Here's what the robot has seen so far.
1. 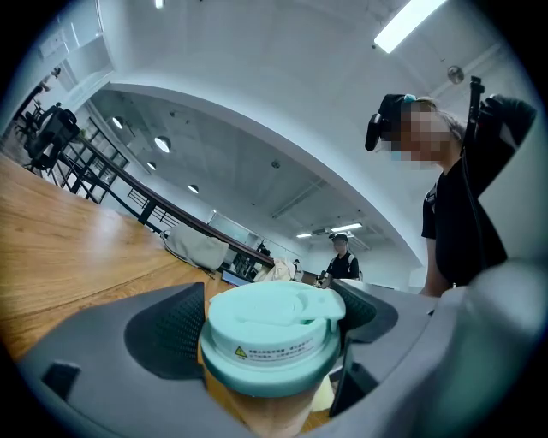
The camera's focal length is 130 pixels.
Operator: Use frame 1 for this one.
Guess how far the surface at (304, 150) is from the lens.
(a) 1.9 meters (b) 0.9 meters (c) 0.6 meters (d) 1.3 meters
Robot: (d) 1.3 meters
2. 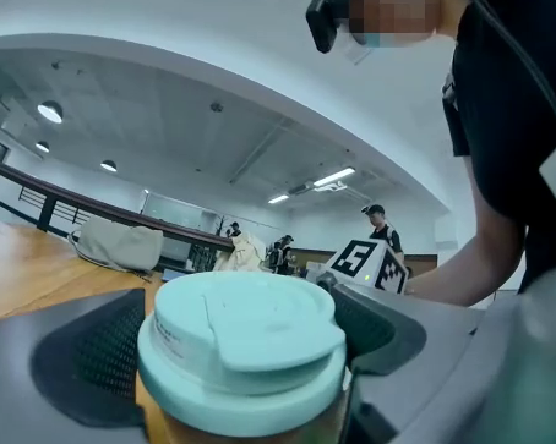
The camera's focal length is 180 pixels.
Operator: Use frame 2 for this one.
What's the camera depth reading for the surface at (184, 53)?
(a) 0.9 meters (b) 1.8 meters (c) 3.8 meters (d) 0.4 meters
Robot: (a) 0.9 meters
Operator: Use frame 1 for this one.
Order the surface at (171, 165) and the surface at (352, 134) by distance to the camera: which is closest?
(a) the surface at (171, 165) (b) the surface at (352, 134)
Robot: (b) the surface at (352, 134)
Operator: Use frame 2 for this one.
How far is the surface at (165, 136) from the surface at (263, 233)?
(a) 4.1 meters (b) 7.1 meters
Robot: (a) 4.1 meters
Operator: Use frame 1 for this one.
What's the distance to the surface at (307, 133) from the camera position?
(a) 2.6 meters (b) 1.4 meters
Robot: (b) 1.4 meters
